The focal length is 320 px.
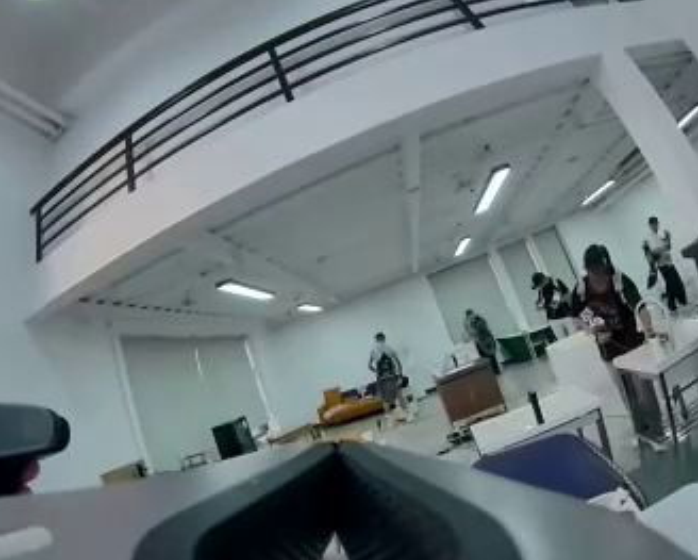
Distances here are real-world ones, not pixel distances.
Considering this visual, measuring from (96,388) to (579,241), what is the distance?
7423 mm

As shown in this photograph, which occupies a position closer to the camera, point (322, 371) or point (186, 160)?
point (186, 160)

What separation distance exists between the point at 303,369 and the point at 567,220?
548.9 cm

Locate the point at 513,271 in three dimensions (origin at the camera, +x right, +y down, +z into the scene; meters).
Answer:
(2.956, -0.160, 5.430)

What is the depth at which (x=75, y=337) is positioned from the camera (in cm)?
278.9

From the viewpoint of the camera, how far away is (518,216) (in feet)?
16.256

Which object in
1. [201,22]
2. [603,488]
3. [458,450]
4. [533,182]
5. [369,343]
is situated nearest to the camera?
[603,488]

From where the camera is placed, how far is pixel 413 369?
551.9 centimetres

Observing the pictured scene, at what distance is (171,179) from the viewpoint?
6.669ft

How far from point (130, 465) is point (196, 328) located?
7.678ft

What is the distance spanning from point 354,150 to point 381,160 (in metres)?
0.632

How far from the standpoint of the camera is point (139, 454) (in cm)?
299.7

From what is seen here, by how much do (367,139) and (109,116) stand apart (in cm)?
274.9

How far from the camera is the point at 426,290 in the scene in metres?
5.559

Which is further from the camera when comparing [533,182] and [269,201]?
[533,182]

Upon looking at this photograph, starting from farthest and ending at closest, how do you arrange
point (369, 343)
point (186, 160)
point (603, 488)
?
1. point (369, 343)
2. point (186, 160)
3. point (603, 488)

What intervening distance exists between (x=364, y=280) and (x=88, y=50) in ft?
16.896

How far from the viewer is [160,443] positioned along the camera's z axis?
131.83 inches

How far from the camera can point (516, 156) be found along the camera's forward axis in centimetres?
329.3

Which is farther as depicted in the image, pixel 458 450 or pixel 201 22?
pixel 458 450

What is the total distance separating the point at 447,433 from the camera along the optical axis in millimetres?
3807

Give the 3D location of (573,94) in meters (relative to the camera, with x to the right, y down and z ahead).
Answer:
(2.040, -1.684, 2.362)

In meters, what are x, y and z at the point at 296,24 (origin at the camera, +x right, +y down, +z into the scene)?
(-0.425, -2.150, 2.280)
